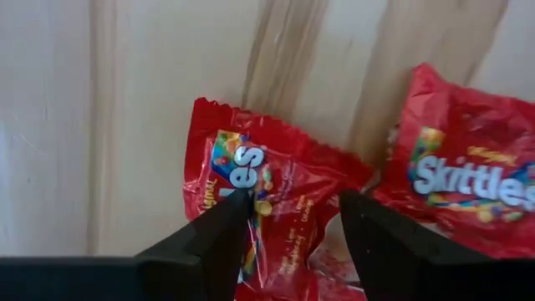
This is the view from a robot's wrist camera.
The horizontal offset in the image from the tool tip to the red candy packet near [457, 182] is 6.3 cm to the right.
